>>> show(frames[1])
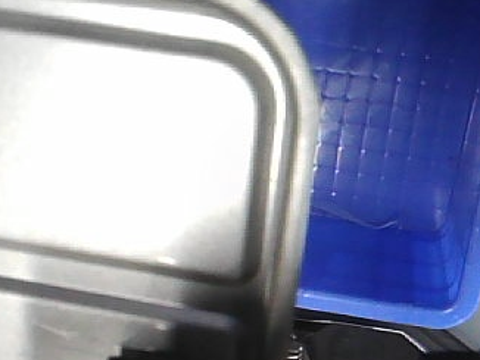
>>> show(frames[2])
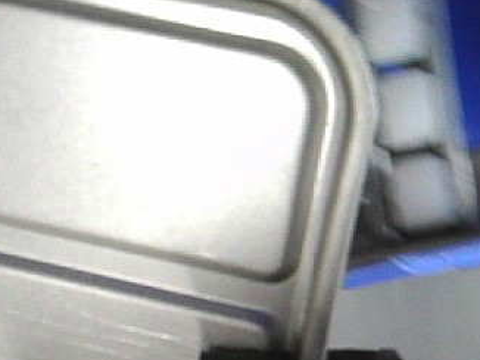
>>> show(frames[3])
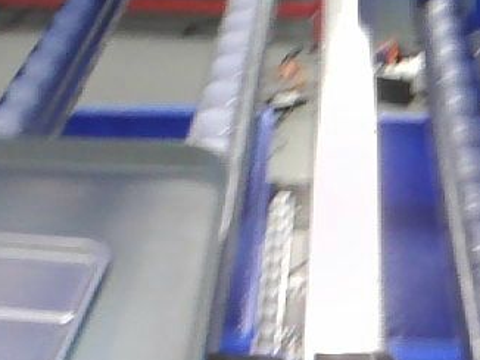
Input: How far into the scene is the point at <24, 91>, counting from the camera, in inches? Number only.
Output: 21.7
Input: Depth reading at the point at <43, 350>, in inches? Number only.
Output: 13.4
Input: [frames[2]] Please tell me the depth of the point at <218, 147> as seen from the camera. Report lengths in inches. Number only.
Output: 4.9
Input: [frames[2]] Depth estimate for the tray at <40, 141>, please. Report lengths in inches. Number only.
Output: 5.1
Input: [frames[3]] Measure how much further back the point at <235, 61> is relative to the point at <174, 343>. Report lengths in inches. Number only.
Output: 8.7
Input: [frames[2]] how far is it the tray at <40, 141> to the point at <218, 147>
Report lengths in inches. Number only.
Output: 1.2
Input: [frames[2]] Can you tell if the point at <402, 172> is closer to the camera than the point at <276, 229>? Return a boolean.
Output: false
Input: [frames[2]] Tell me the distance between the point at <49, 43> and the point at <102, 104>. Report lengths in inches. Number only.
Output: 0.5
